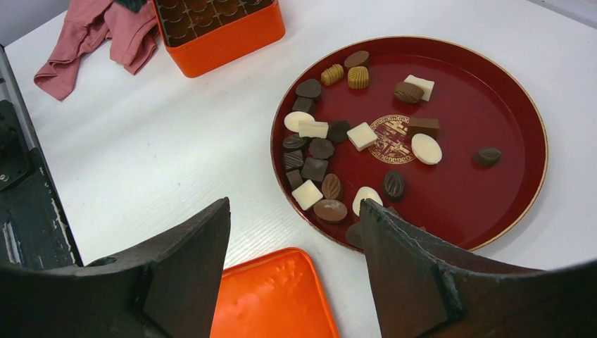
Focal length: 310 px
fingertip-to-round dark-red plate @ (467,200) lateral offset: 183 mm to the right.
fingertip-to-orange compartmented box @ (212,29) lateral offset: 129 mm to the left.
fingertip-to-chocolate @ (316,165) lateral offset: 24 mm to the right.
